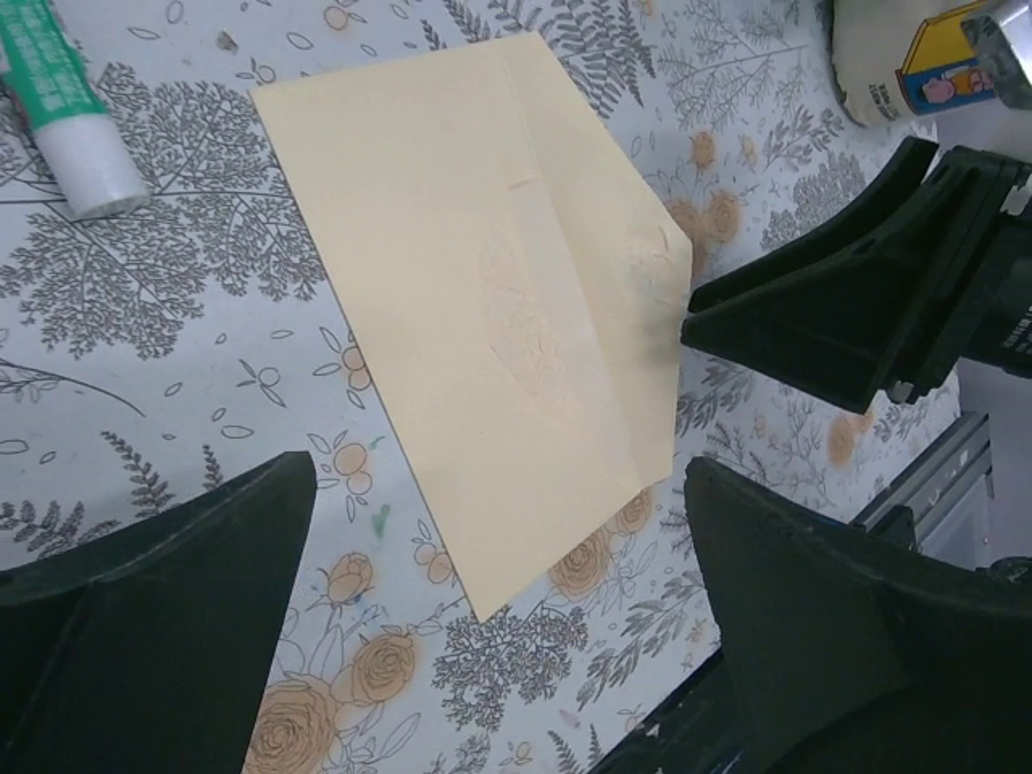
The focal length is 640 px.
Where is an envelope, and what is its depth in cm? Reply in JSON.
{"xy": [510, 266], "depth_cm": 27.0}
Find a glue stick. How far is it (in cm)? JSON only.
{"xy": [73, 129], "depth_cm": 16.1}
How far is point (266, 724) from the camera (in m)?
0.215
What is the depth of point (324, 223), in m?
0.221
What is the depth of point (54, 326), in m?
0.176
